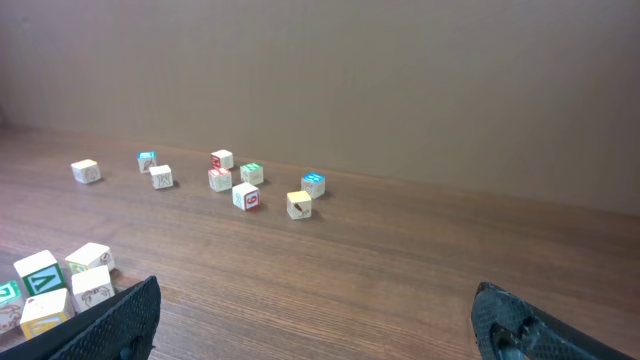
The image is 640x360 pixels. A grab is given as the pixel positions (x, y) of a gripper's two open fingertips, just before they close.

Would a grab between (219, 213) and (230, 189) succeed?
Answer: No

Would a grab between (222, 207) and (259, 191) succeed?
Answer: Yes

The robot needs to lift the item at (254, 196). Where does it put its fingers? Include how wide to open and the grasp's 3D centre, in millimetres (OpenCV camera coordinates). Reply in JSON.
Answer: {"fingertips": [[227, 209], [262, 193]], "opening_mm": 71, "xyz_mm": [-111, 35, 508]}

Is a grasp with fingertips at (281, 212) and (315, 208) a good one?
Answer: Yes

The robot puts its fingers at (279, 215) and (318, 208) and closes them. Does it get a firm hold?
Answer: Yes

